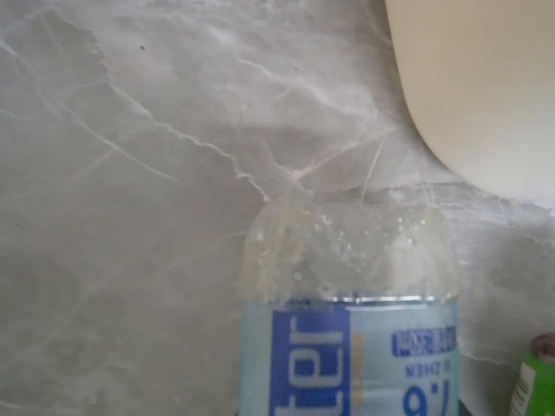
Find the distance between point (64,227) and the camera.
5.3 inches
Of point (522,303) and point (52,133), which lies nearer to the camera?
Point (522,303)
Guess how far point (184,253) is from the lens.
5.1 inches
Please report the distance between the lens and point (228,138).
5.3 inches
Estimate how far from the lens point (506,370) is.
4.3 inches
